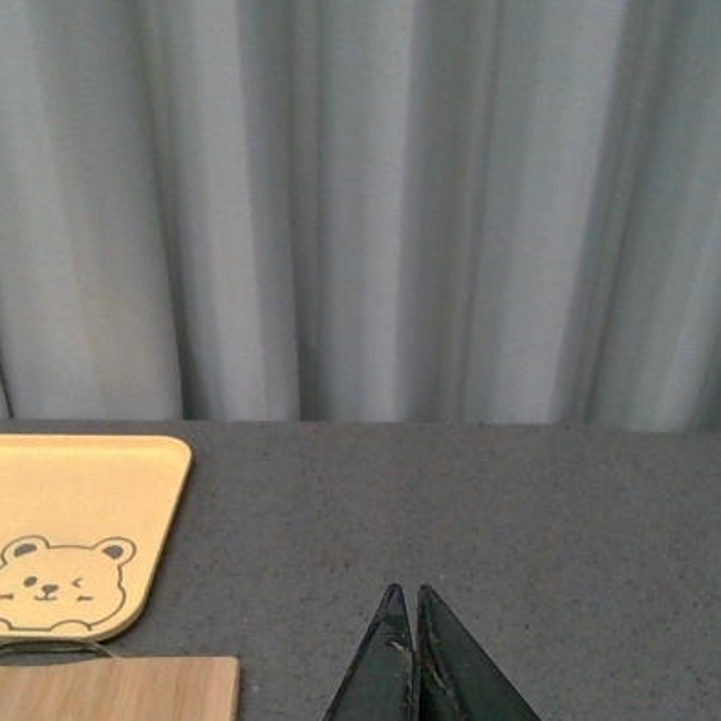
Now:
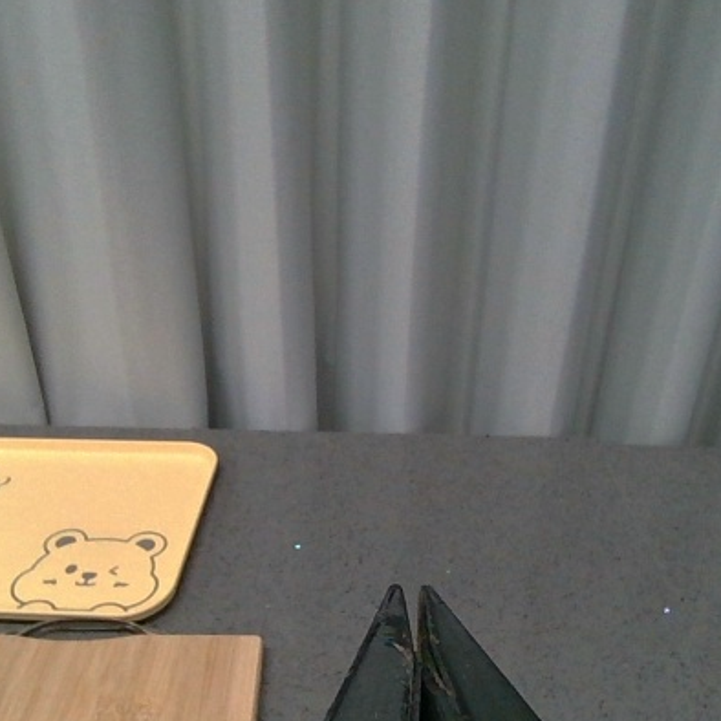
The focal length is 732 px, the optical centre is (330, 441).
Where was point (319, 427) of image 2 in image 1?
[301, 416]
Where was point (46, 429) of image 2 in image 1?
[8, 422]
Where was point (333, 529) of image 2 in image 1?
[317, 531]
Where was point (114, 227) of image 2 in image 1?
[72, 204]
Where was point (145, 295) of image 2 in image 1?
[109, 278]
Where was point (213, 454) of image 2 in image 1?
[187, 449]
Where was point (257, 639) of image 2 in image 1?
[232, 661]
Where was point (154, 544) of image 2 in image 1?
[122, 551]
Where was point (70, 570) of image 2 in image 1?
[29, 582]
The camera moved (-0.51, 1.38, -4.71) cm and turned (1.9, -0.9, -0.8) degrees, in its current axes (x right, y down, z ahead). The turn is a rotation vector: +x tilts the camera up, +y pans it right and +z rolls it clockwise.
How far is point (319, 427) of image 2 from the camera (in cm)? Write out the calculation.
Match in image 1: (301, 416)
Lens distortion: small
Without the rotation = (301, 416) rotated by (-1.9, 0.9, 0.8) degrees = (313, 440)
Parallax in y = 440 - 427 = 13 px
Pixels from centre = 440 - 441 = -1 px
Depth = (focal length * move down - pixels from centre * move ahead) / parallax = (732 * 1.38 - (-1) * (-4.71)) / 13 = (1010.16 - 4.71) / 13 = 1005.45 / 13 = 77.3 cm
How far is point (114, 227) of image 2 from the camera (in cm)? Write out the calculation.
Match in image 1: (72, 204)
Lens distortion: small
Without the rotation = (72, 204) rotated by (-1.9, 0.9, 0.8) degrees = (90, 228)
Parallax in x = 90 - 114 = -24 px
Pixels from centre = 90 - 330 = -240 px
Depth = (focal length * move right - pixels from centre * move ahead) / parallax = (732 * (-0.51) - (-240) * (-4.71)) / (-24) = (-373.32 - 1130.4) / (-24) = -1503.72 / (-24) = 62.7 cm
